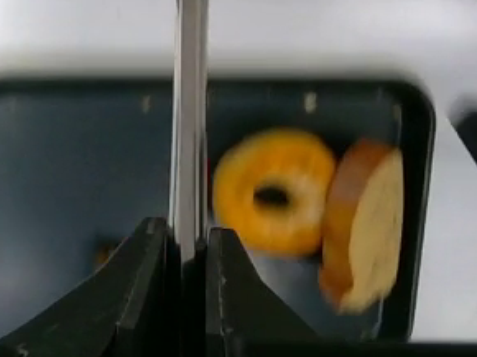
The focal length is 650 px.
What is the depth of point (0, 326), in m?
0.434
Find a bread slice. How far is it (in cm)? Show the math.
Position in the image: (365, 198)
Opposite edges: (356, 311), (370, 140)
Apparent size = sqrt((370 - 356)^2 + (311 - 140)^2) = 172 px
True size ≈ 12.1 cm
Depth = focal length * true size / apparent size = 650 * 12.1 / 172 = 45.7 cm
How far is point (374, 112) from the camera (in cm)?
48.6
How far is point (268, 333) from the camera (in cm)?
8.4
